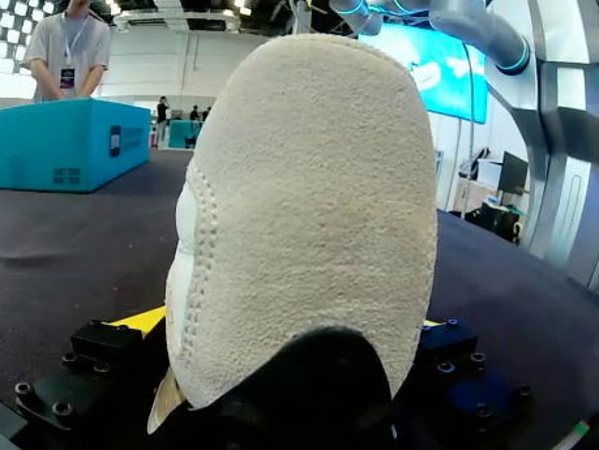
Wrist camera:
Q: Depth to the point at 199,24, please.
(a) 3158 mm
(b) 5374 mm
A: (b)
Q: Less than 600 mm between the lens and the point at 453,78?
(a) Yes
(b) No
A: (b)
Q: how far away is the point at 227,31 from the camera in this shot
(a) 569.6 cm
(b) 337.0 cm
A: (a)
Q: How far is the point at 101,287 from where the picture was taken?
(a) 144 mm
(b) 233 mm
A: (a)
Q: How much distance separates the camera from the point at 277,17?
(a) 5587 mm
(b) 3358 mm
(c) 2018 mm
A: (a)
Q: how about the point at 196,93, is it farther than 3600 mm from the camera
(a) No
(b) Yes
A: (b)
